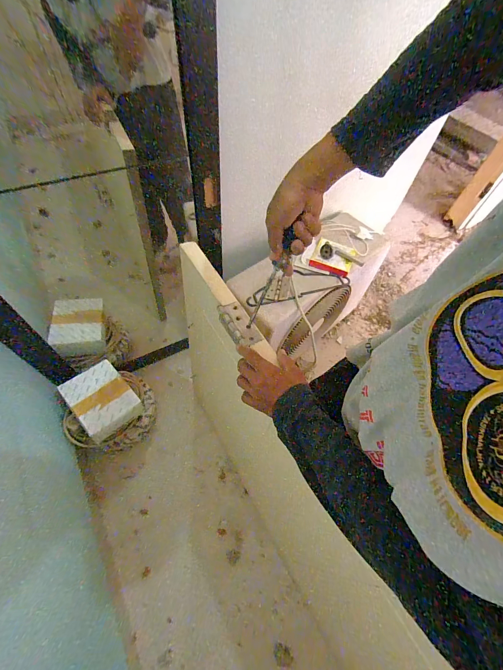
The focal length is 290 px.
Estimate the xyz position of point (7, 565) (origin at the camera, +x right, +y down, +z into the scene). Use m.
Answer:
(-0.629, 0.595, 0.760)

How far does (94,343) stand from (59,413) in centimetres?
28.6

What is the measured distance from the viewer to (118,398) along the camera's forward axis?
3.260ft

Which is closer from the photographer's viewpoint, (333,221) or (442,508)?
(442,508)

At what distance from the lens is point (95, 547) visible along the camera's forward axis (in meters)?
0.914

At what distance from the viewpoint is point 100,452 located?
106.3cm

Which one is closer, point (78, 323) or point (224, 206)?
point (224, 206)

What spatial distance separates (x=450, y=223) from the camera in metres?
1.947

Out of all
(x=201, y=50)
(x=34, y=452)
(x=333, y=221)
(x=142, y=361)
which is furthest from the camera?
(x=142, y=361)

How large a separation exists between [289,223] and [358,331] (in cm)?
116.1

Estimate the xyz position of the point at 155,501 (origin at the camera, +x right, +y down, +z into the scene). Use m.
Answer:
(-0.350, 0.605, 1.073)

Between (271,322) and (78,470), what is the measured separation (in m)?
0.825

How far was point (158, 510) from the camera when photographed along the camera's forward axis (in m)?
1.060

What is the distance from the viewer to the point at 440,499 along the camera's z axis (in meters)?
0.221

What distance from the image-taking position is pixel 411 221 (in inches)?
74.86

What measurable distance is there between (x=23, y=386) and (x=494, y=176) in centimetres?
253.8

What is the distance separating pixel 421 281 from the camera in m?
1.703

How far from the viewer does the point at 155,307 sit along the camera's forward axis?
1.417 meters

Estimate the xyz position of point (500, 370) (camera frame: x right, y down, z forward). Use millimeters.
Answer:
(172, 24, 204)

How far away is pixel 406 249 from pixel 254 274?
4.287 feet

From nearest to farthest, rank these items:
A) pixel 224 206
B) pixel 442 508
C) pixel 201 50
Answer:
1. pixel 442 508
2. pixel 201 50
3. pixel 224 206

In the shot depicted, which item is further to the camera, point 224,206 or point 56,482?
point 56,482

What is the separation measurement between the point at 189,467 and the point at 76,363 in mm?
595
